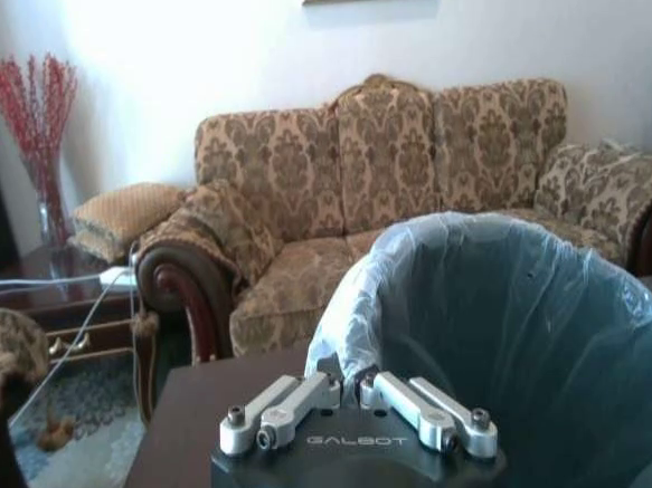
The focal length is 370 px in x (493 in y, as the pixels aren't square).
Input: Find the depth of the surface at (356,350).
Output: The camera is 215 millimeters from the surface at (356,350).
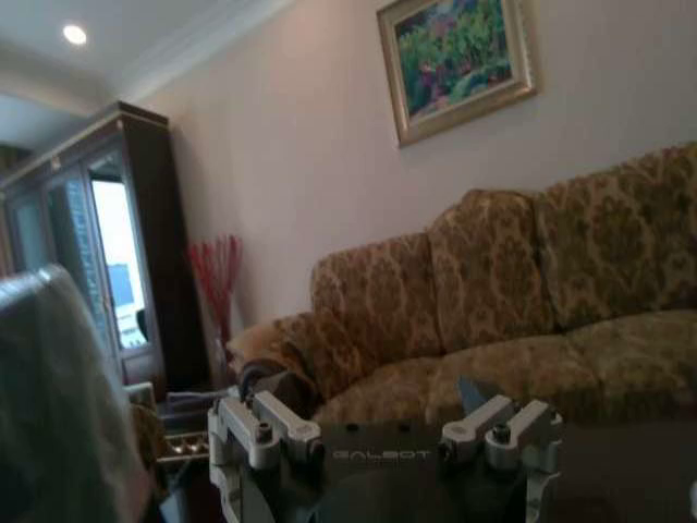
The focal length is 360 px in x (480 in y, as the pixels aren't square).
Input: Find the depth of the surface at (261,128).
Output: The camera is 2555 millimeters from the surface at (261,128).
